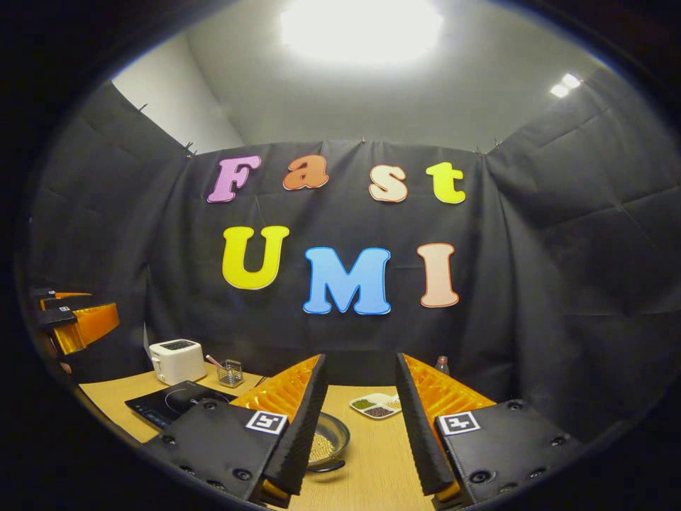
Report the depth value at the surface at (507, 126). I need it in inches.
68.3

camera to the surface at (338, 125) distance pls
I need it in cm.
238.7

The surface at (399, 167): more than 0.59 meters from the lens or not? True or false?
true

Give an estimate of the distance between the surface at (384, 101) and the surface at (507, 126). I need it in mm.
1515

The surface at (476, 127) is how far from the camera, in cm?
190.6

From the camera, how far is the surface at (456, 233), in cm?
91.1

